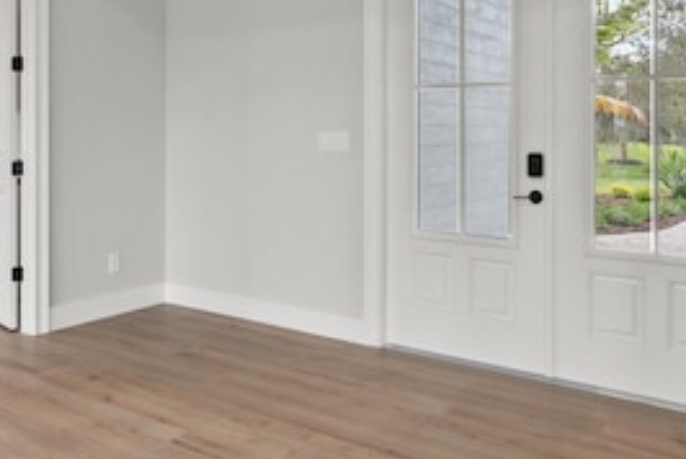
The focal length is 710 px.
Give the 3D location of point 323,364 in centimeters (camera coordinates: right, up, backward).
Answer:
(-12, -67, -386)

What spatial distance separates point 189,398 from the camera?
3.36 meters

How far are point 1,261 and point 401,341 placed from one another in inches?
96.5

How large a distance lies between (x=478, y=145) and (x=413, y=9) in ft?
2.71

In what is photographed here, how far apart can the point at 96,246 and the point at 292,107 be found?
1.54 metres

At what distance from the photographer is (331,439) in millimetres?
2994

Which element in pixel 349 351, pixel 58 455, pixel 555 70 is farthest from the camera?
pixel 349 351

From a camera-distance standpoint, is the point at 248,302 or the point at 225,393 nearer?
the point at 225,393

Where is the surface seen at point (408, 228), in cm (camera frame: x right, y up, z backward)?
(34, 3, -398)

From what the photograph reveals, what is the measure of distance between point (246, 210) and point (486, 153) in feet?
5.37

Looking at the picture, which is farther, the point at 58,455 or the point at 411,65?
the point at 411,65

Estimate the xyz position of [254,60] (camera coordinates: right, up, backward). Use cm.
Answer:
(-57, 108, -440)

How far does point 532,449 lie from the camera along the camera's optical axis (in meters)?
2.94

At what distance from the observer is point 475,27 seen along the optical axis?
361 centimetres

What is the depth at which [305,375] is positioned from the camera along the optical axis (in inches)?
146

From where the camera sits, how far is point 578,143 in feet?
11.1

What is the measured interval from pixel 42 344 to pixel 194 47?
209 centimetres

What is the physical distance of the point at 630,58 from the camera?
3.23 metres

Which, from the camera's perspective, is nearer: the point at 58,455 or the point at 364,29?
the point at 58,455

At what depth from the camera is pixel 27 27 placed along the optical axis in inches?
156

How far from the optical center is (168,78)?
15.8 ft

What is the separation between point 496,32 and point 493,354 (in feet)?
5.31

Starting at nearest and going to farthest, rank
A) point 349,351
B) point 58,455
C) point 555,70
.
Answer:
point 58,455 → point 555,70 → point 349,351
